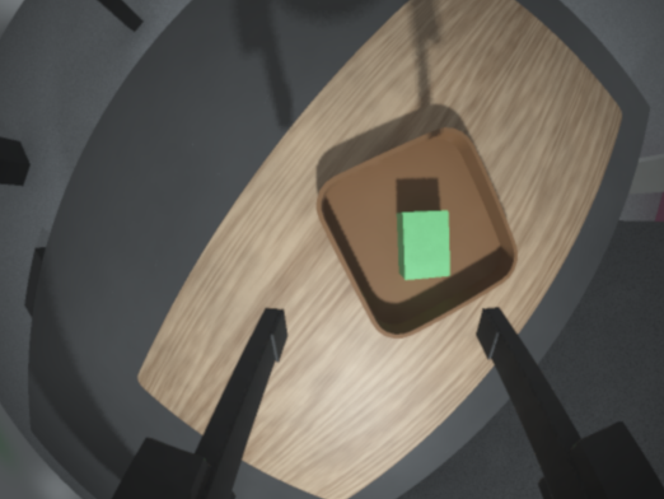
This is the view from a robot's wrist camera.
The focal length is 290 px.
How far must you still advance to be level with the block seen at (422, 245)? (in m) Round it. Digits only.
0.09
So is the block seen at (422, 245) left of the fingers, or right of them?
right
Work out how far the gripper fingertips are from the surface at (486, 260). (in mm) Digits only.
156
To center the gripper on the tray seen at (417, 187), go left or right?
right
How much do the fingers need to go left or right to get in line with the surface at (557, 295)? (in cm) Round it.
19 right
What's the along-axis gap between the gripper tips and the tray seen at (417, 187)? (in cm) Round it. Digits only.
13
